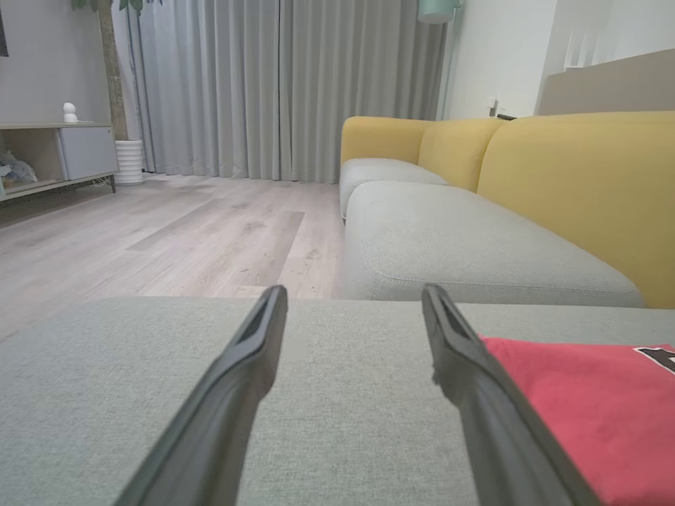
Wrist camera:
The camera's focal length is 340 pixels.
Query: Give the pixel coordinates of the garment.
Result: [640, 415]
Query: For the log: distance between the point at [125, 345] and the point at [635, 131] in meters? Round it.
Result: 1.0 meters.
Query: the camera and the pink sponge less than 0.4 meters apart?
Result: Not in this picture.
